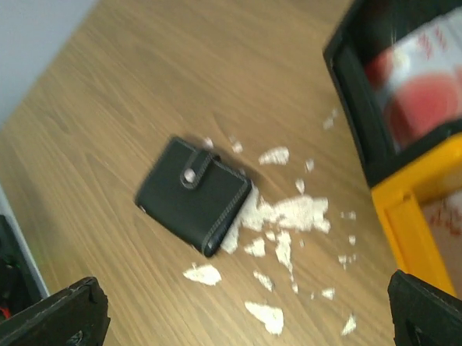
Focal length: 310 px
Seen from the wrist camera, the black cover @ (197, 203) is offset from the fingertips by 4.3 centimetres to the left.
Along where the gripper points, the separation between its tips and the black cover @ (197, 203) is 15.8 centimetres.
